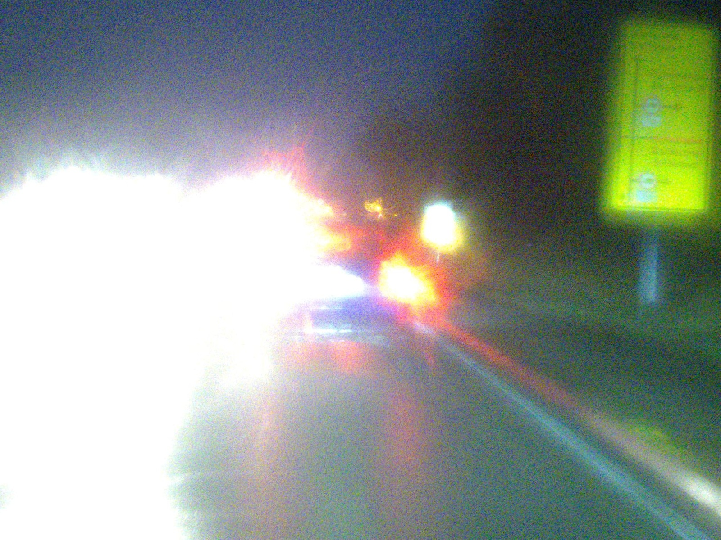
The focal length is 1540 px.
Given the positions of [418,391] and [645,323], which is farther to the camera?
[645,323]

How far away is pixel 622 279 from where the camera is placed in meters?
33.7

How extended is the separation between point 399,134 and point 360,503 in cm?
5536

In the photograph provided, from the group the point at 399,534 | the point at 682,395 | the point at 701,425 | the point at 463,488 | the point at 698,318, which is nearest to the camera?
the point at 399,534

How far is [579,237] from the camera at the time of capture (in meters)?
28.7

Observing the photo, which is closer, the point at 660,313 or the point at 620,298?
the point at 660,313

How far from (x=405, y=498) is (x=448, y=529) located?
0.74 m

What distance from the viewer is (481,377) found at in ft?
55.2

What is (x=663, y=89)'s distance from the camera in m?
28.5

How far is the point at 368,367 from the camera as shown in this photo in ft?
54.8

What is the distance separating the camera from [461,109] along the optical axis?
63.7m

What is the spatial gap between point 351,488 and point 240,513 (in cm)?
114

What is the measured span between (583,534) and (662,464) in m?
2.29

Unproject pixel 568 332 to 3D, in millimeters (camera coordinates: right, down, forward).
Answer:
(3876, 1164, 28849)

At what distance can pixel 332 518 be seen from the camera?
8433 millimetres

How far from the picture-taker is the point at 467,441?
38.6ft

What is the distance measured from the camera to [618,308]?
2916 cm

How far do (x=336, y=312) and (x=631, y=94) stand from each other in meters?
13.5

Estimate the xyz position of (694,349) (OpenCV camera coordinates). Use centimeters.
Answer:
(455, 108, 2111)

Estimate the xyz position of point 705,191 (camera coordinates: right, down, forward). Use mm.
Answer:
(6358, -1445, 28551)

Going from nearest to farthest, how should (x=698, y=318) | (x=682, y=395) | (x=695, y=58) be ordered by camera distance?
(x=682, y=395), (x=698, y=318), (x=695, y=58)

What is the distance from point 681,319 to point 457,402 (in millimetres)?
11592

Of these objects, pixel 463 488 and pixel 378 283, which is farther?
pixel 378 283
